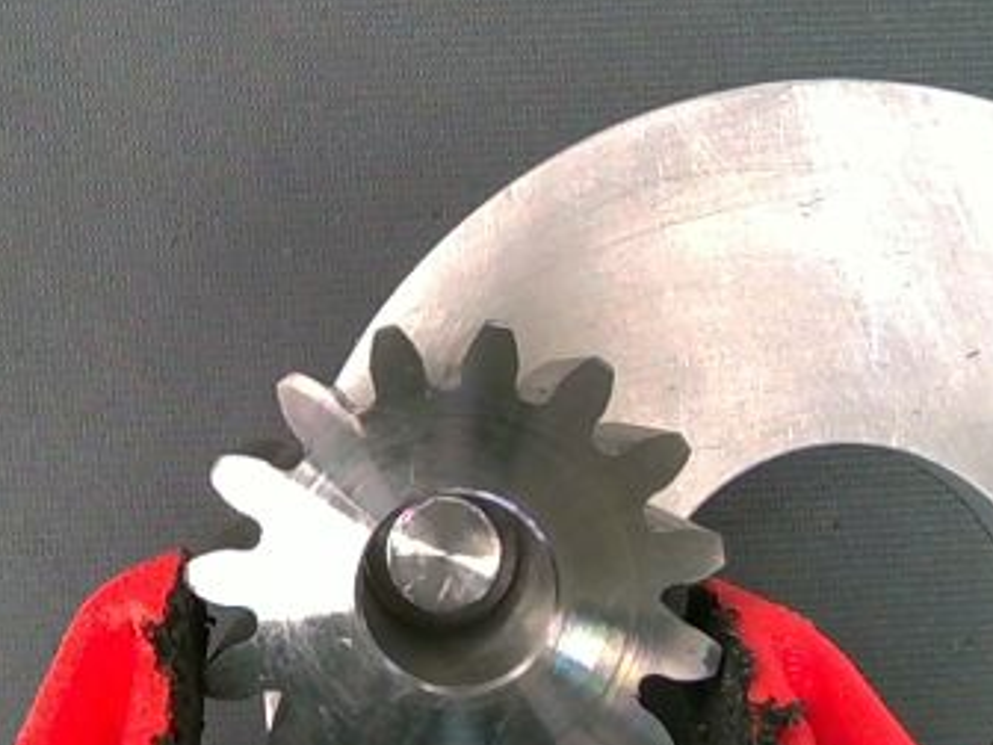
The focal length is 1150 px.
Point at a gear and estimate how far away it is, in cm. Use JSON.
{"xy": [500, 489], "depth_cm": 8.5}
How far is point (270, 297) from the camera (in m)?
0.139
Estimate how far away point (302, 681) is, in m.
0.085
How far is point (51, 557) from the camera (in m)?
0.138
